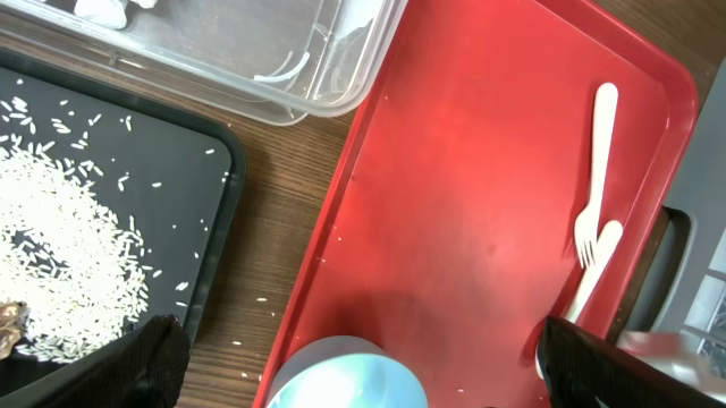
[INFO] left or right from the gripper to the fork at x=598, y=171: Right.
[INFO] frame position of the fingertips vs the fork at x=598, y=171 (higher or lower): Lower.
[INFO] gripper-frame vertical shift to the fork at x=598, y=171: Down 4.0 cm.
